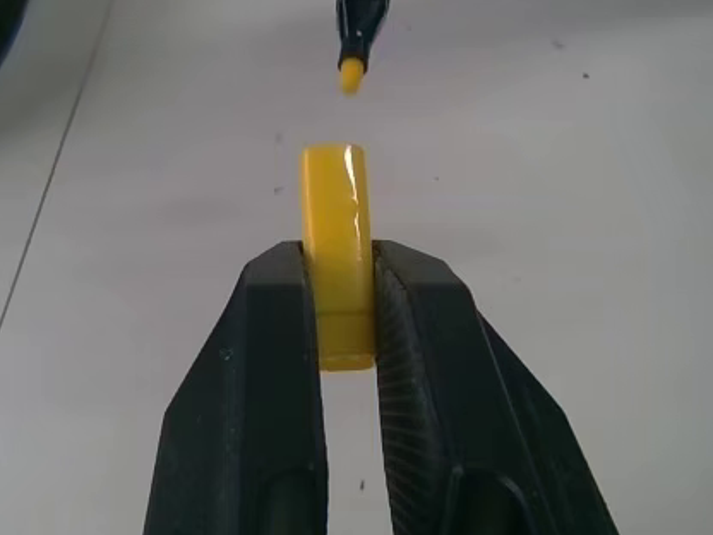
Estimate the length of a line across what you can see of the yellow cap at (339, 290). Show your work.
Physical size ≈ 3.3 cm
Edges: (332, 145), (343, 370)
Apparent size = √((343 - 332)² + (370 - 145)²) = 225 px
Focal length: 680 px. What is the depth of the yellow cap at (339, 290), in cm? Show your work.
Depth = focal length × physical size / apparent size = 680 × 3.3 / 225 = 10.0 cm
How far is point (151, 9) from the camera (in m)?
0.348
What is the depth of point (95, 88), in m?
0.323
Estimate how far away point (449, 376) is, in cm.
6.6
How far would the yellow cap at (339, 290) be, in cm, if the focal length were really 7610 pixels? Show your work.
Depth = focal length × physical size / apparent size = 7610 × 3.3 / 225 = 111.6 cm
